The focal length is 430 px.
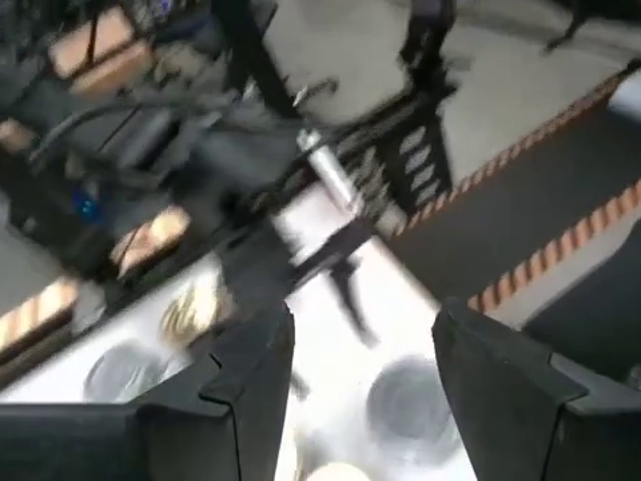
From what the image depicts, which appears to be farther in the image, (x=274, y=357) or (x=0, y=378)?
(x=0, y=378)

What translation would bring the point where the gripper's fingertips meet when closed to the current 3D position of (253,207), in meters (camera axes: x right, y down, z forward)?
(-0.060, -0.044, 0.210)

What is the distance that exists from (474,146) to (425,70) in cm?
138.1

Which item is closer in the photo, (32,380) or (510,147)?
(32,380)

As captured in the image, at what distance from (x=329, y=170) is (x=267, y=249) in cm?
34.2

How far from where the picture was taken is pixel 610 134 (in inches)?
67.85

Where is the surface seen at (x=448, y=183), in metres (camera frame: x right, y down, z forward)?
(0.245, -0.109, 0.832)

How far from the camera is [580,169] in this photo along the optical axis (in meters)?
1.664

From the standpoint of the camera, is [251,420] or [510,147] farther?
[510,147]

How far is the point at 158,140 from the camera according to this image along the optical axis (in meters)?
0.345

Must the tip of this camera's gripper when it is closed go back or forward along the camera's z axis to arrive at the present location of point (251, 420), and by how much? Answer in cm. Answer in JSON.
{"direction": "back", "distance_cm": 4.2}

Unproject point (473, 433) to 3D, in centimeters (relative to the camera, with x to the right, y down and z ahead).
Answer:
(3.0, 3.7, 8.3)

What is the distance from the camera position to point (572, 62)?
212.6cm

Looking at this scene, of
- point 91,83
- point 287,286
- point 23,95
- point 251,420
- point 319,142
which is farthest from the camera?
point 91,83

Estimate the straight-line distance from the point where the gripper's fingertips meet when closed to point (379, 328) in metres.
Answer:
0.405

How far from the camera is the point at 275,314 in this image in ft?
0.303

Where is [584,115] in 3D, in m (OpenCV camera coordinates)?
(1.131, -0.536, 1.839)

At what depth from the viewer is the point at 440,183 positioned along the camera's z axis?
82.3 cm

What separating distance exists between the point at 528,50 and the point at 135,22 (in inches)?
78.20

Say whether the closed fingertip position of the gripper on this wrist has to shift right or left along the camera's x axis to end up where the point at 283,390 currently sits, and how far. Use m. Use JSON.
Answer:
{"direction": "left", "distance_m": 0.018}

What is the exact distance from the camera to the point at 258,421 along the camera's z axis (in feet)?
0.231

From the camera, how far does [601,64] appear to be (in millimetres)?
2038

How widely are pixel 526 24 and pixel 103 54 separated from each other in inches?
90.68

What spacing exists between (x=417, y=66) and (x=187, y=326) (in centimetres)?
53.2

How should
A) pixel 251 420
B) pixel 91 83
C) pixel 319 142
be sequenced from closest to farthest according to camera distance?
1. pixel 251 420
2. pixel 319 142
3. pixel 91 83

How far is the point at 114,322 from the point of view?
0.683 m

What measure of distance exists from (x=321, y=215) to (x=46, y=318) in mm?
511
